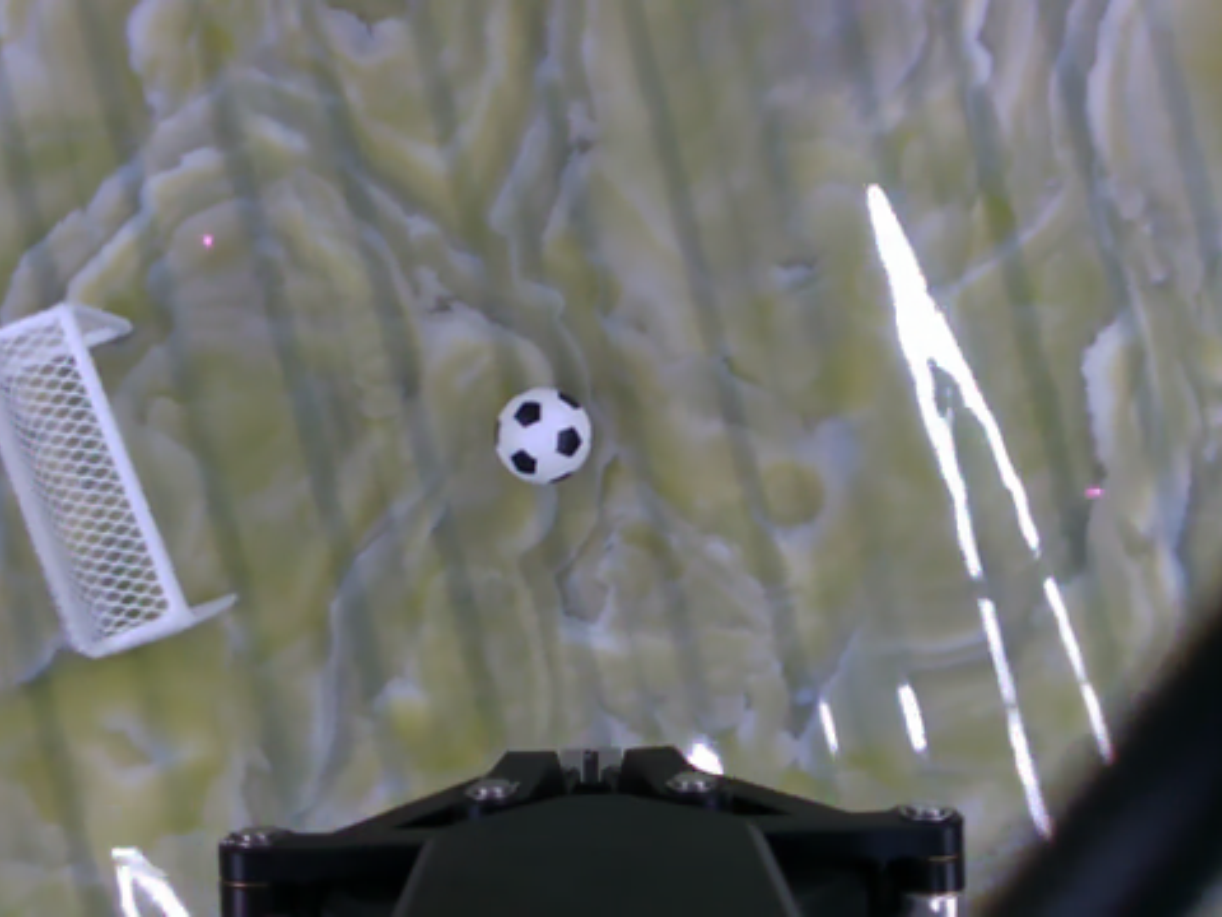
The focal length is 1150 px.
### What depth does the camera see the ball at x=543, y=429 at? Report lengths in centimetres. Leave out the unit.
41.0

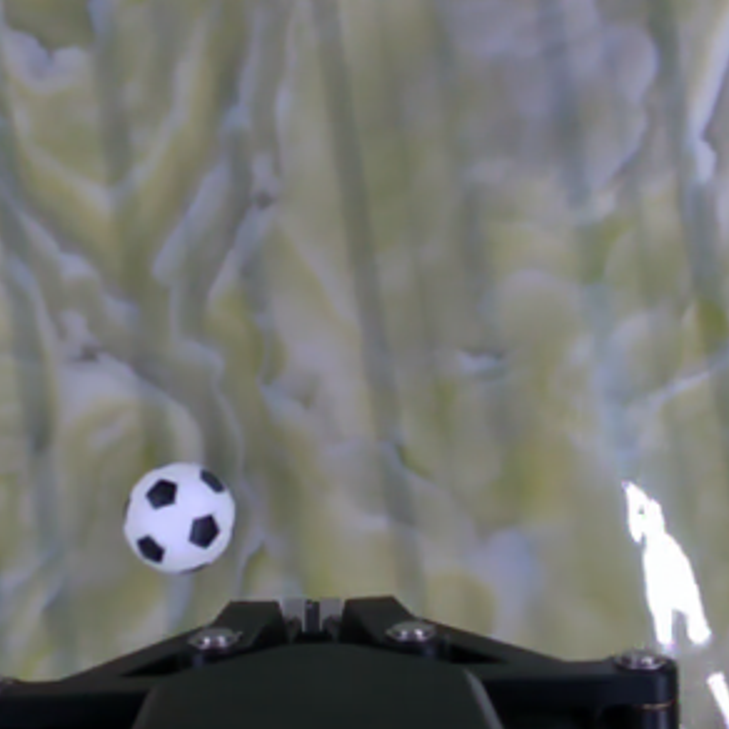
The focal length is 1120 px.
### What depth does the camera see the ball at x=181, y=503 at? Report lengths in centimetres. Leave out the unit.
35.3

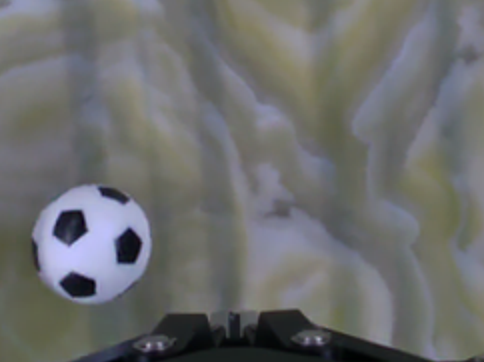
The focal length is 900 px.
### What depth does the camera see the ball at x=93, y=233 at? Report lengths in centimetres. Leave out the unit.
26.0

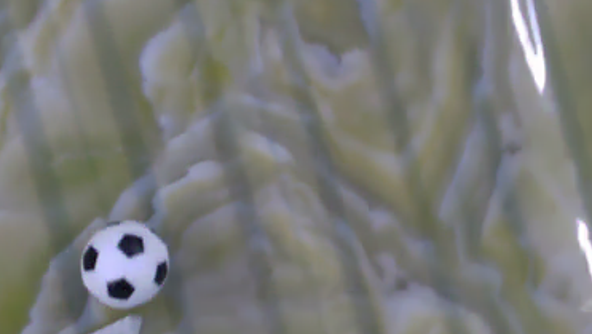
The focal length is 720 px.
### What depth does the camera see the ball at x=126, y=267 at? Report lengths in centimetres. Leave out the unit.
28.7

